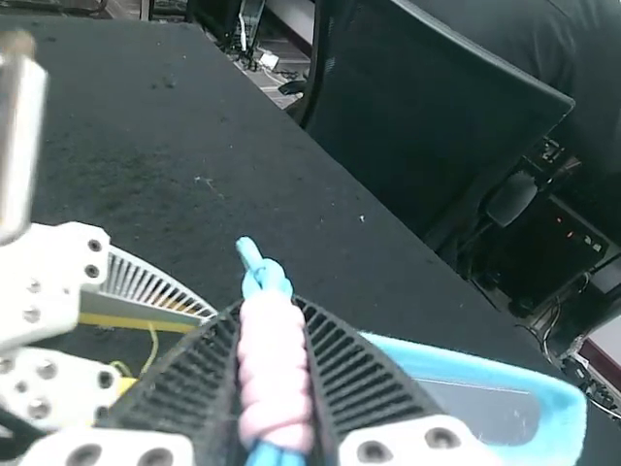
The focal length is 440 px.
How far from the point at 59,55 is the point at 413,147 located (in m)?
0.489

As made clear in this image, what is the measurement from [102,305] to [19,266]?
3.6 cm

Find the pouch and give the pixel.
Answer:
(485,392)

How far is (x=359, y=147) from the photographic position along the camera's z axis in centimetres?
74.6

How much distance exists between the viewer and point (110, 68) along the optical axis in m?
0.506

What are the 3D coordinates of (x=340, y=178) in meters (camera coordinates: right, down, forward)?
(0.042, -0.061, 0.529)

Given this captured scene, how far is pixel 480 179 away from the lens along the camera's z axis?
64.9 centimetres

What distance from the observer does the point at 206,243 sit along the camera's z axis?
0.386m

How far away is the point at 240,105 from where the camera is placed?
554mm

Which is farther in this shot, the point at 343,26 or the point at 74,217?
the point at 343,26

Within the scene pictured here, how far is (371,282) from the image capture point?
0.429 m

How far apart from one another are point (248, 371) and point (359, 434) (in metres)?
0.033

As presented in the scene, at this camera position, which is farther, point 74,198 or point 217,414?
point 74,198

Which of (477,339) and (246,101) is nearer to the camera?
(477,339)

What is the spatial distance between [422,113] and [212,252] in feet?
1.375

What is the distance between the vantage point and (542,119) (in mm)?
558

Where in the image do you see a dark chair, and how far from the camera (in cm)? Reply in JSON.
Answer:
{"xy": [418, 116], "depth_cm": 65.9}

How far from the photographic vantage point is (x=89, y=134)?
0.423 meters

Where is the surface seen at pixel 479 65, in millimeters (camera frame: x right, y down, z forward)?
(226, -212, 572)
